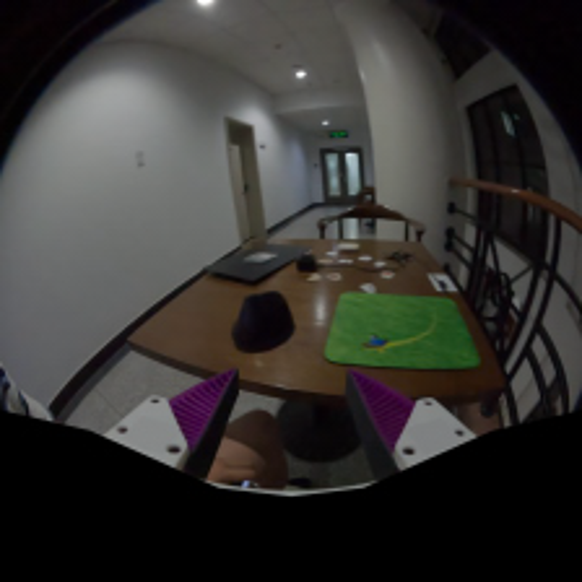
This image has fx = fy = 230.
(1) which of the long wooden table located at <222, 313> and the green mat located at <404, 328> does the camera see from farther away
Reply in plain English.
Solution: the long wooden table
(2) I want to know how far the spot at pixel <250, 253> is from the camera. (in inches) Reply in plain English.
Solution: I'd say 30.7 inches.
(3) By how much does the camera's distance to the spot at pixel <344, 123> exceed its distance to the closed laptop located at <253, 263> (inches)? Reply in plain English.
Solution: 150.3 inches behind.
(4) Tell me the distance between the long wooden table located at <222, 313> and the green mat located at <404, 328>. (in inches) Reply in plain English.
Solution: It comes to 14.1 inches.
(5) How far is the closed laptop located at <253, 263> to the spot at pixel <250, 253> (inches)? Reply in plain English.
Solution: That's roughly 4.5 inches.
